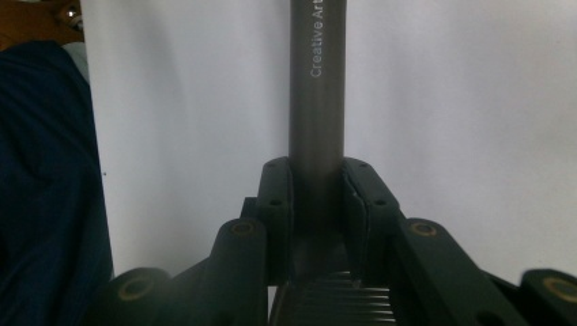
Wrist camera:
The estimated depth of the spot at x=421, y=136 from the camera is 6.4 in.
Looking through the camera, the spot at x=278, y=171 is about 3.4 in away.
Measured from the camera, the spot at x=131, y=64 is 7.2 in away.
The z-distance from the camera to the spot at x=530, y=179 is 6.2 in.
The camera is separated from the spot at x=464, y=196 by 6.3 in.
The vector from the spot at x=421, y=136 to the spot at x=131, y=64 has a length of 7.0 in.
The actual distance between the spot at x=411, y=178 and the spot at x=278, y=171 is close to 4.1 in.
